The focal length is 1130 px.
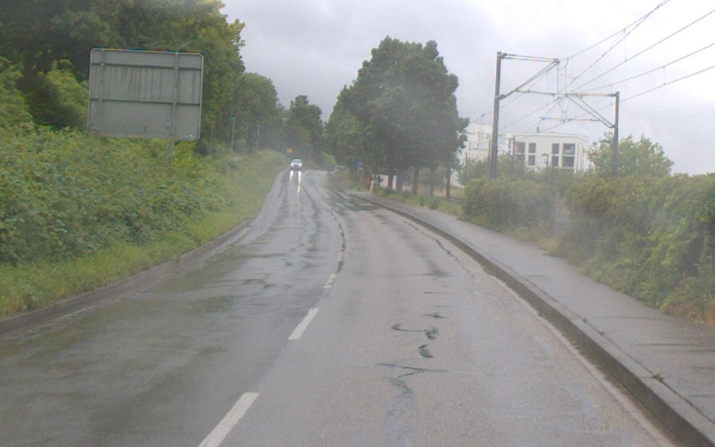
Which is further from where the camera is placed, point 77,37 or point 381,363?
point 77,37

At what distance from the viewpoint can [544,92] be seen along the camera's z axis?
156 ft

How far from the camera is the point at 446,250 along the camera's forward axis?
89.0 ft

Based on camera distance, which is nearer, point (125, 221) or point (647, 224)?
point (647, 224)

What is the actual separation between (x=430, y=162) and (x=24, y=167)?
61.7 metres

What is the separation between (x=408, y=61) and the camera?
76065 millimetres

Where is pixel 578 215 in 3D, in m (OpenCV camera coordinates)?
(4.47, -0.15, 22.52)

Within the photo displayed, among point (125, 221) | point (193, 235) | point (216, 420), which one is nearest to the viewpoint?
point (216, 420)

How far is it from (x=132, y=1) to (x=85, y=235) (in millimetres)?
28138

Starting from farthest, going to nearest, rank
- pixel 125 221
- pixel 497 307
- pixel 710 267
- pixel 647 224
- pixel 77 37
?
pixel 77 37
pixel 125 221
pixel 647 224
pixel 497 307
pixel 710 267

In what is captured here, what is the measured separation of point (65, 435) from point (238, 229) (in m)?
26.7

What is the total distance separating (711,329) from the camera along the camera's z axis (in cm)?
1147

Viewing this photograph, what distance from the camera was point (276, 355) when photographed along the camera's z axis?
35.6 feet

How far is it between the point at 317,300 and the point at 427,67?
60890mm

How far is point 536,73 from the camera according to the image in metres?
47.5

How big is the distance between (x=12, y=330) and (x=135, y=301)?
19.6ft

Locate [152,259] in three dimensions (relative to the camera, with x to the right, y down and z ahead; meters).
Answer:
(-3.43, 0.57, 19.40)

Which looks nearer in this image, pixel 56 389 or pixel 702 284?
pixel 56 389

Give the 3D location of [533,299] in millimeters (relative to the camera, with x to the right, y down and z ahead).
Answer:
(2470, 1018, 15634)

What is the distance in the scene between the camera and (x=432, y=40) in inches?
3038

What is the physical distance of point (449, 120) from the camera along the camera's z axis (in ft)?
245

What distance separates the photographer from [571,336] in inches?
479

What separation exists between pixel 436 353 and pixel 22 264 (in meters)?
6.70
